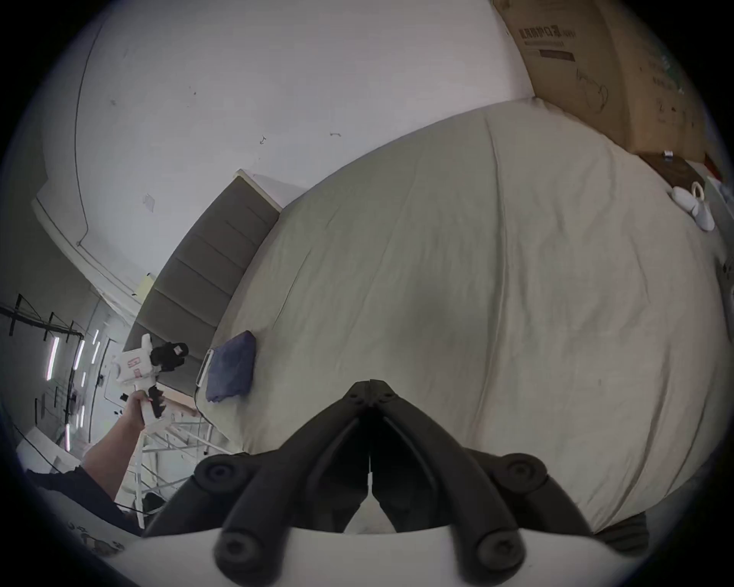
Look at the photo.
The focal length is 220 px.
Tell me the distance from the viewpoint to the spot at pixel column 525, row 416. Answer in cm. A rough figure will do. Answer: 16 centimetres
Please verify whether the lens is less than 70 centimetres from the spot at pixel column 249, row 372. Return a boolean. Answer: true
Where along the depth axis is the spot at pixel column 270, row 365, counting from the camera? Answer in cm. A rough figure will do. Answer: 44 centimetres
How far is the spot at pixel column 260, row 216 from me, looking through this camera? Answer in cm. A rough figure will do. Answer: 110 centimetres
